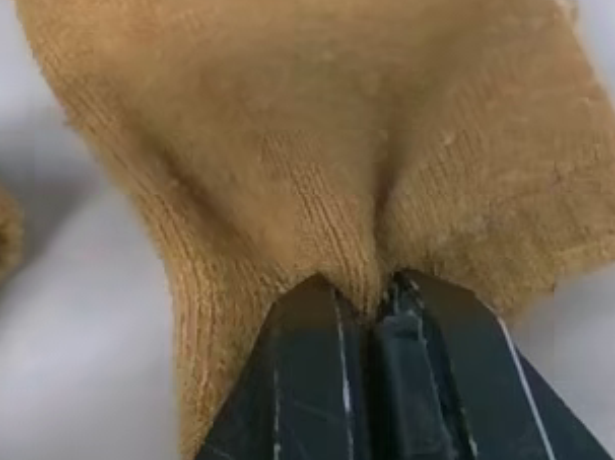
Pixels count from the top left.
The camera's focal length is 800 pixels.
Pixel (x=524, y=236) from pixel (x=350, y=432), distance? Measure in cm.
about 4.2 cm

Of the two, pixel (x=528, y=313) and pixel (x=350, y=432), which one is farther back?
pixel (x=528, y=313)

distance camera pixel (x=43, y=375)
Measure in cm.
about 9.8 cm

How far off is pixel (x=248, y=195) from whoever took this picture? Measure in cm.
about 9.8 cm

i need the depth for pixel (x=145, y=47)
Measure in cm.
about 10.6 cm

What depth does the camera see pixel (x=524, y=236) at? Measure in cm.
about 9.7 cm

Judging from the image, how far is pixel (x=528, y=313) from pixel (x=43, y=375)? Measure in cm.
about 6.2 cm

